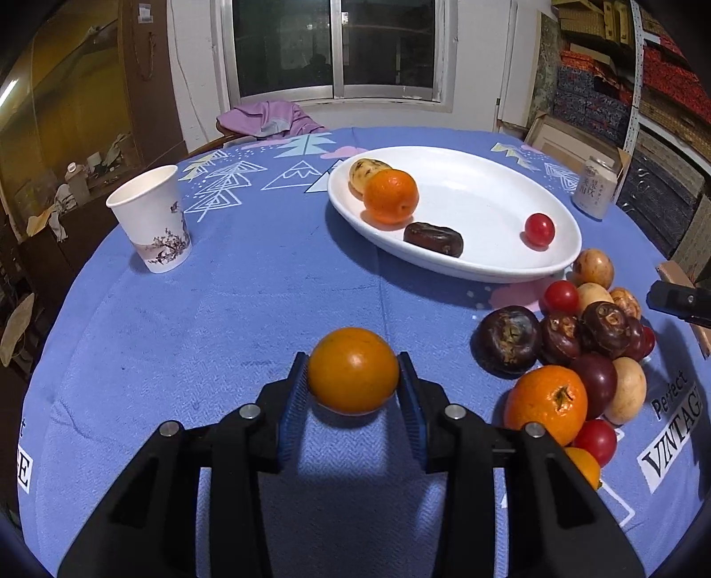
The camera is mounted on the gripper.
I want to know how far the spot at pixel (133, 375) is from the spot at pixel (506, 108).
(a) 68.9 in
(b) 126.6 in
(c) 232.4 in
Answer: a
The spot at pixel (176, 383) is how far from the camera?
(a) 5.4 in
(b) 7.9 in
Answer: a
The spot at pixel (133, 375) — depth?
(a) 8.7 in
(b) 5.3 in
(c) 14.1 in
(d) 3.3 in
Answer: b
